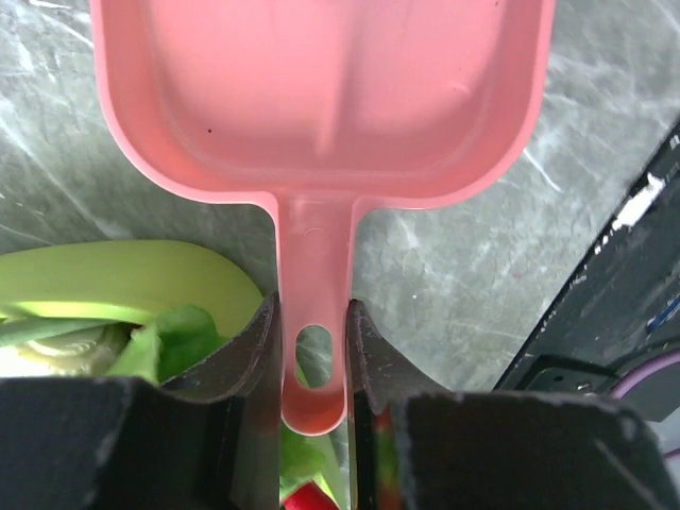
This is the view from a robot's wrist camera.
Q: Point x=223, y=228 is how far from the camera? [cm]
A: 23.1
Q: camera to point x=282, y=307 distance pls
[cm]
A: 13.4
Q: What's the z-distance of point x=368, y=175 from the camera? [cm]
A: 15.8
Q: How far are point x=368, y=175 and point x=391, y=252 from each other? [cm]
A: 8.3
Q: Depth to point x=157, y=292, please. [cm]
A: 17.4
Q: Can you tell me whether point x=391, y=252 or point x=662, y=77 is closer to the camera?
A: point x=662, y=77
